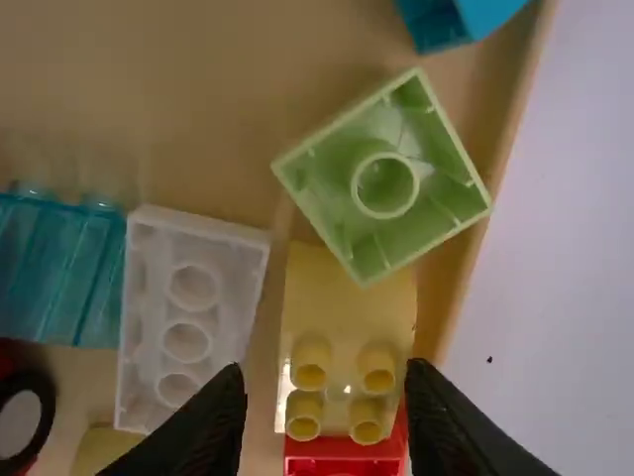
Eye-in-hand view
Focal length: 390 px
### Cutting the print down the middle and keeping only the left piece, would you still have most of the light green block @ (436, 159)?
No.

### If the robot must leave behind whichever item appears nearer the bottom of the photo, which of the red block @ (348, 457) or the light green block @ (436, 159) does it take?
The light green block.

